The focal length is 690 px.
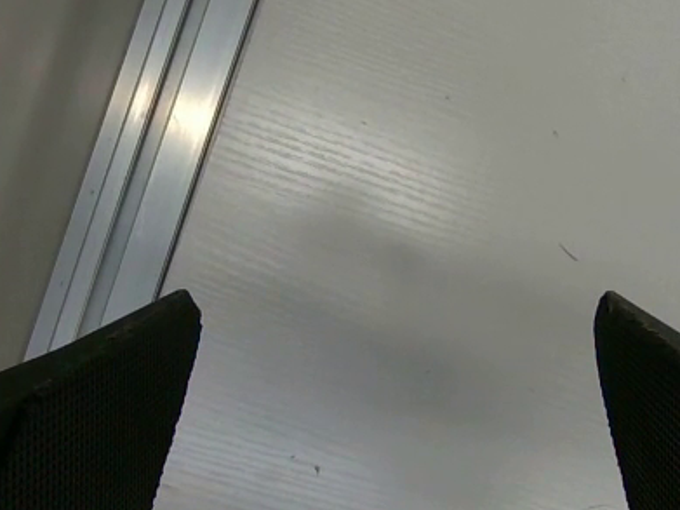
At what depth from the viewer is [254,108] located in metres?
0.32

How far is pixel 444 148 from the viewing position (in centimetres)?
31.7

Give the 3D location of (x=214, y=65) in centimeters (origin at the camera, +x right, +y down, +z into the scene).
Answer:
(-5.6, -8.6, 31.4)

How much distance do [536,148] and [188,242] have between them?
168mm

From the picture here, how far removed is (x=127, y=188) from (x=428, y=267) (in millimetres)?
141

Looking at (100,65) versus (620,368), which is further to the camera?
(100,65)

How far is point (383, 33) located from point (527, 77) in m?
0.07

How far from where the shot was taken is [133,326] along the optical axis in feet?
0.41

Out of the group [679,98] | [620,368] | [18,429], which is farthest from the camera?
[679,98]

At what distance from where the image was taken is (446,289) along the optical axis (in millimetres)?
322

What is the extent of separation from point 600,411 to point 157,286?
219 millimetres

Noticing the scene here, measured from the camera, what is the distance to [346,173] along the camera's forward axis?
318 mm

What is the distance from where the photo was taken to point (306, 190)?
318 millimetres

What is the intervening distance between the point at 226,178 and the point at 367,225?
0.222 ft

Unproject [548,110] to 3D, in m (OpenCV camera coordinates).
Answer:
(0.100, -0.069, 0.315)

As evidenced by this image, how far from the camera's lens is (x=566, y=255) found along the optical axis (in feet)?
1.05

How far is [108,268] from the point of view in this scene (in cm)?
32.2

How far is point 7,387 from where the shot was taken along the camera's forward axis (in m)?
0.10

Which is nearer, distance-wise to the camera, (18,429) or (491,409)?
(18,429)

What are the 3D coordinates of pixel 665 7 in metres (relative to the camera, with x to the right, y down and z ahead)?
(0.158, -0.120, 0.311)

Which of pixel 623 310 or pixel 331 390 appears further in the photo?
pixel 331 390

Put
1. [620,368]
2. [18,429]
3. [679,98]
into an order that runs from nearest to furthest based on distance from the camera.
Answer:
[18,429], [620,368], [679,98]

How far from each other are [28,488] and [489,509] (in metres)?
0.28
